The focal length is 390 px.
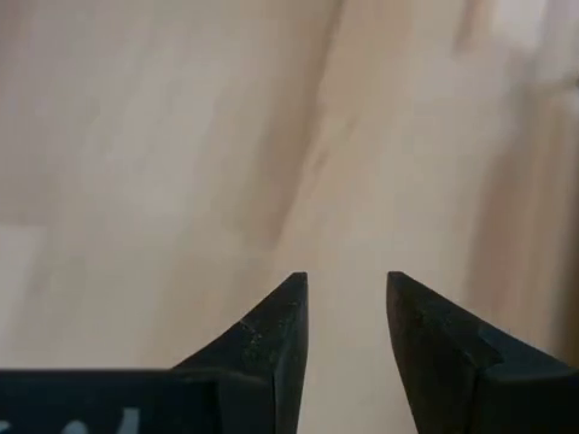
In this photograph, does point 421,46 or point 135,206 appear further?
point 421,46

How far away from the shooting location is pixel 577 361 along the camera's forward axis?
0.782 feet

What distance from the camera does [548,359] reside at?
0.195 ft

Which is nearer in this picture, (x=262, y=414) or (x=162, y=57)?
(x=262, y=414)

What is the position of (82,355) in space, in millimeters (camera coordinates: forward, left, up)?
(159, 82, -55)

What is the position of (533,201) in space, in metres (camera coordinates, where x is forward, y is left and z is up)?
(0.236, -0.155, 0.010)

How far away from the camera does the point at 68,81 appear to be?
0.534ft

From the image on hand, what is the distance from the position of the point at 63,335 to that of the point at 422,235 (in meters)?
0.17

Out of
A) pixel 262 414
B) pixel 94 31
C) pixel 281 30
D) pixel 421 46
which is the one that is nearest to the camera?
pixel 262 414

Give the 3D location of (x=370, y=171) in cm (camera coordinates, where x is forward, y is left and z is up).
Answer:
(20.3, -4.3, 2.4)

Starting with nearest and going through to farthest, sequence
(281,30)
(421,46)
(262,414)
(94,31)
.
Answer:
1. (262,414)
2. (94,31)
3. (281,30)
4. (421,46)

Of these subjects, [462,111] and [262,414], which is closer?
[262,414]

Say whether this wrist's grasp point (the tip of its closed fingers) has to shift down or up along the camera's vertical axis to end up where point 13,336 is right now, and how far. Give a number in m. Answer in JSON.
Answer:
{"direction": "down", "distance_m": 0.026}

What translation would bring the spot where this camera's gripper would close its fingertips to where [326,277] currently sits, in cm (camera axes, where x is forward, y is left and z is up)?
(8.4, -0.1, -1.1)

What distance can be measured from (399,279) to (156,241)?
11.1 centimetres

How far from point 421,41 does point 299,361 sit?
0.20 meters

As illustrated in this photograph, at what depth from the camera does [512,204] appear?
0.23 metres

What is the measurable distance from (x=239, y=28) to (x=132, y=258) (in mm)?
116

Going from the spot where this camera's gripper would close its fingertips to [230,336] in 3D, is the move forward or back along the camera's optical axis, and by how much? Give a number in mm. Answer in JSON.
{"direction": "back", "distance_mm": 40}

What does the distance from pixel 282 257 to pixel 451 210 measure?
103 mm

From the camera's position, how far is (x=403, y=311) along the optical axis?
90 millimetres

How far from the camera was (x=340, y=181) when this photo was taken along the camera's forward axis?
197 mm

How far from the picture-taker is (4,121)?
15.6 centimetres

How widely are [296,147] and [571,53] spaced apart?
21.5 centimetres

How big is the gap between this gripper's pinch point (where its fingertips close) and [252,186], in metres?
0.09

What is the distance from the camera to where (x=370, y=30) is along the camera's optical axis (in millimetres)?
207

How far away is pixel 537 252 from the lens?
0.23 meters
